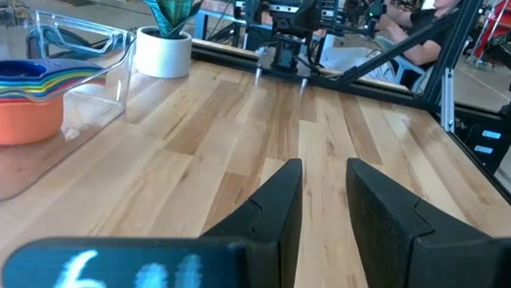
Question: From the fingertips, how far forward (along the gripper axis) is the orange cup at (20,122) (cm)? Answer in JSON.
Answer: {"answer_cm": 20.7}

Question: From the wrist camera, does the orange cup at (20,122) show up left or right of the gripper? Answer in JSON.
Answer: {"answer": "left"}

